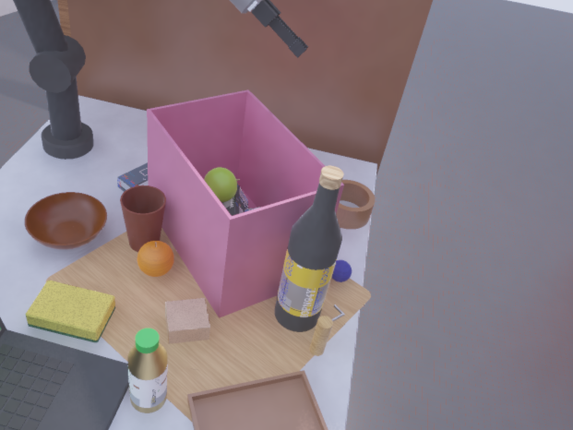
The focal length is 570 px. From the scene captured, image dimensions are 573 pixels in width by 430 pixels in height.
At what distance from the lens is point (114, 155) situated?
3.950 feet

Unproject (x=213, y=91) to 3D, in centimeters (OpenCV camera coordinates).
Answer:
(-17.1, -28.8, 132.2)

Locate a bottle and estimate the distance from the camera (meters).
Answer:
[311,257], 0.818 meters

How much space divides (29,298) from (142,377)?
0.966 ft

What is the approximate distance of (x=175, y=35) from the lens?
124.9 centimetres

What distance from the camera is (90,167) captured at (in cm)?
116.3

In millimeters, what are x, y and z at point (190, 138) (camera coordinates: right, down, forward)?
(-178, -141, 1045)

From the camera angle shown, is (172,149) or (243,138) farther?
(243,138)

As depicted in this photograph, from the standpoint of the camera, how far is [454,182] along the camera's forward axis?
9.066 ft

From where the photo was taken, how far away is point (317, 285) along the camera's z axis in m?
0.860

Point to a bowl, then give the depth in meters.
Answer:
(65, 220), 1.035 meters

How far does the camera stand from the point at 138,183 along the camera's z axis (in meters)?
1.108

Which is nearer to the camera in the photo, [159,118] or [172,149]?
[172,149]

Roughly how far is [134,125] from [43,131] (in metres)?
0.204

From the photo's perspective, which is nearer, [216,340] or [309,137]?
[216,340]

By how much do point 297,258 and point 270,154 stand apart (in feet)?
0.899

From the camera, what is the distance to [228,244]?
817 millimetres

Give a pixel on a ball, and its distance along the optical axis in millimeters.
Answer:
[341,271], 1002 millimeters

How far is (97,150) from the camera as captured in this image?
1.207 metres

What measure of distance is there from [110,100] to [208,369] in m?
0.811
